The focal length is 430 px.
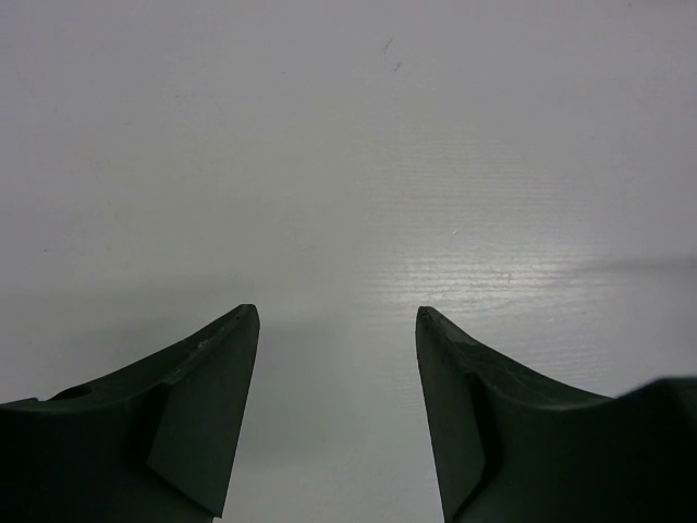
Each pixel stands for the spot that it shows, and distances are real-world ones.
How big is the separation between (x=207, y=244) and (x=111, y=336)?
0.253 feet

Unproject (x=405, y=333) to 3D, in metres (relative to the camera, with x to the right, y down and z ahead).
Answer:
(0.034, 0.040, 0.261)

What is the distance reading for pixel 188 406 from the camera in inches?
3.67

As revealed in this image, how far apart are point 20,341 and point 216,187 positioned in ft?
0.474

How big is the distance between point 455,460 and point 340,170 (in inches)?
8.19

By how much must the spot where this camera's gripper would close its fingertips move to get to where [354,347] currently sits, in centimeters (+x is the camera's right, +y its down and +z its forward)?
(0.9, 3.1, 10.9)

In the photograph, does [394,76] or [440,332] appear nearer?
[440,332]

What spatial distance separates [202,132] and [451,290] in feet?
0.607

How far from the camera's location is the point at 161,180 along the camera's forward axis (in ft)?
0.862

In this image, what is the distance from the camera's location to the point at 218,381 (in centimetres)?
11.1

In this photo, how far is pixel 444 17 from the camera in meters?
0.287

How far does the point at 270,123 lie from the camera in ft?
0.890

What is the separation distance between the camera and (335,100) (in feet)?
0.904

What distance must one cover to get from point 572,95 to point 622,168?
5.9cm

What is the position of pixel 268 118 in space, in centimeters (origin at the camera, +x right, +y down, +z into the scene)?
(-5.2, -9.5, 27.2)

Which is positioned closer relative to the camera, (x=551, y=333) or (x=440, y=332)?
(x=440, y=332)

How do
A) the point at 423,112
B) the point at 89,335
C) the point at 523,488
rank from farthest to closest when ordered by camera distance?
the point at 423,112 > the point at 89,335 > the point at 523,488

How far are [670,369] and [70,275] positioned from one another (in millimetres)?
376

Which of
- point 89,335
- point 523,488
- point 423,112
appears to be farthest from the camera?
point 423,112

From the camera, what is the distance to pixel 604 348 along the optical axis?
0.878 ft

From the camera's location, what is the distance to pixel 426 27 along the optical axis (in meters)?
0.285

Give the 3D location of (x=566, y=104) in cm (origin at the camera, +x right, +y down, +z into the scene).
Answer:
(14.7, -11.1, 28.5)

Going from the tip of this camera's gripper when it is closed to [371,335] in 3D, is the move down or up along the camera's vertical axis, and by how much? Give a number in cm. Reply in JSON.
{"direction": "down", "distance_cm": 2.4}

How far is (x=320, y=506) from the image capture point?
0.247 meters

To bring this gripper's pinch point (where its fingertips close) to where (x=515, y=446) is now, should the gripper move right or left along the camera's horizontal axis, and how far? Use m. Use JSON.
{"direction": "right", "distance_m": 0.028}

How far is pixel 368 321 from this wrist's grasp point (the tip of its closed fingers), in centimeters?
11.4

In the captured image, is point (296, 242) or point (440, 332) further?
point (296, 242)
